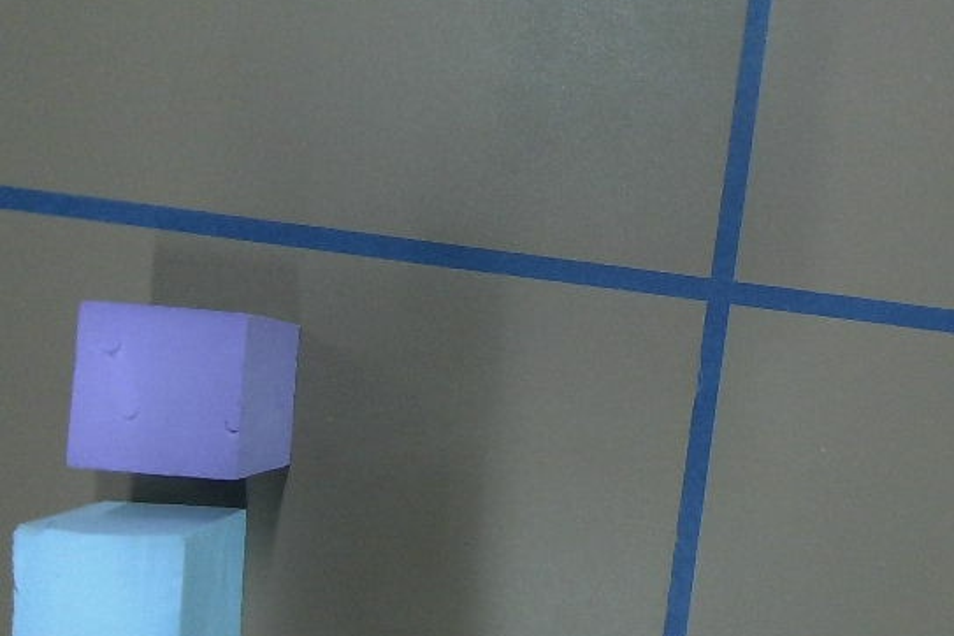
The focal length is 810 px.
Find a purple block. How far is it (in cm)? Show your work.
Position in the image: (181, 389)
Edge pixels: (176, 474), (190, 309)
Size in the image = √((190 - 176)² + (474 - 309)²) = 166 px
True size ≈ 6.0 cm
Distance from the camera = focal length × true size / size in the image = 810 × 6.0 / 166 = 29.3 cm
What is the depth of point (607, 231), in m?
0.358
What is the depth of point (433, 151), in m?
0.356
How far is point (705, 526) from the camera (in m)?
0.358
